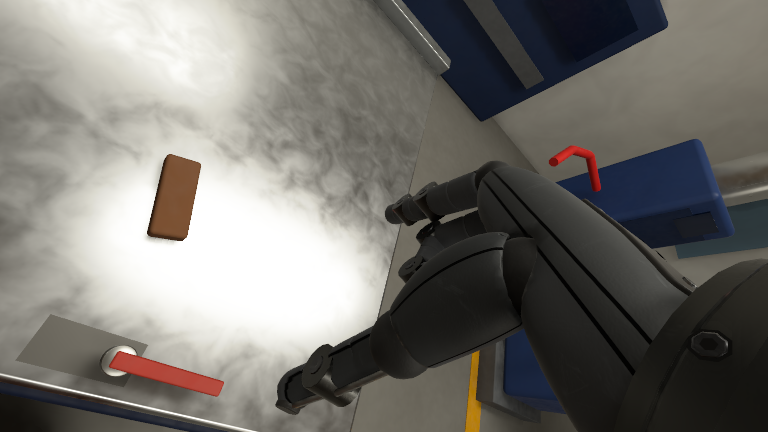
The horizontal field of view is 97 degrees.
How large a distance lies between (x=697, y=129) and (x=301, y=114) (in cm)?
402.3

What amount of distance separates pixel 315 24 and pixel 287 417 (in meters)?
0.87

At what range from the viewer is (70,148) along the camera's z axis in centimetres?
47.0

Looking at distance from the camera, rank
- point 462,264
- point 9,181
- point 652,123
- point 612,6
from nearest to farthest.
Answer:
point 462,264, point 9,181, point 612,6, point 652,123

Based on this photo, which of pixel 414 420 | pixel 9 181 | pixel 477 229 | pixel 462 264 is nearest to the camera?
pixel 462 264

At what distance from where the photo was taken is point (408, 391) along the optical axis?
1.91 m

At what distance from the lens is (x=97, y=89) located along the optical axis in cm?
50.9

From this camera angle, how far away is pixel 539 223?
8.0 centimetres

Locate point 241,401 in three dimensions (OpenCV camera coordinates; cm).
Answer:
(-22.2, 28.8, 53.4)

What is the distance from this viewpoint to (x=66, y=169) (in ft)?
1.51

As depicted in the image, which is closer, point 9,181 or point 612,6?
point 9,181

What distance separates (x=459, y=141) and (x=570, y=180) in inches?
37.18

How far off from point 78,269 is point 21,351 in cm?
10.2

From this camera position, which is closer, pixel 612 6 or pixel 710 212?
pixel 710 212

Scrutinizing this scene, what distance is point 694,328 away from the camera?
0.04 metres

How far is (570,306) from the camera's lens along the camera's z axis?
62 mm

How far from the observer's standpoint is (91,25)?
0.53m

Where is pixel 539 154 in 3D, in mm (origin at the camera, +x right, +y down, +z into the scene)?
(1771, -700, 3909)

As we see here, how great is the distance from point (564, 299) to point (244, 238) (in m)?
0.61

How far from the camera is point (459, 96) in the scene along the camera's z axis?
3.20 metres

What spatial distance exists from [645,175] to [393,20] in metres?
2.14

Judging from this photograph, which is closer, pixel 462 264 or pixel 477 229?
pixel 462 264

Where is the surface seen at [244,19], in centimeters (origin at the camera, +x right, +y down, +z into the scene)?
(-29.3, -41.3, 72.1)
